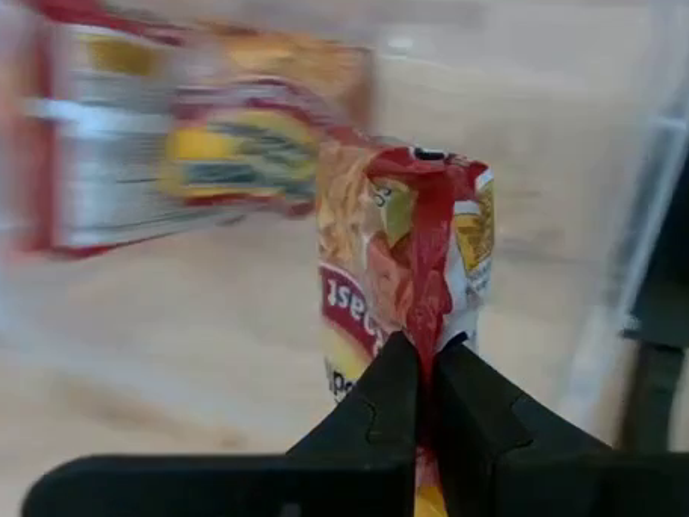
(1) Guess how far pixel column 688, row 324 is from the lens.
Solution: About 26.7 centimeters.
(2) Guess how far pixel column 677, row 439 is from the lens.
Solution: About 27.4 centimeters.
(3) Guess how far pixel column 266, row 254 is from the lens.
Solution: About 35.2 centimeters.
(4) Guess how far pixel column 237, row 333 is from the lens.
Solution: About 37.3 centimeters.
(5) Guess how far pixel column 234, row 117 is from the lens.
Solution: About 24.4 centimeters.
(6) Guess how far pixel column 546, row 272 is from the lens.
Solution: About 29.3 centimeters.
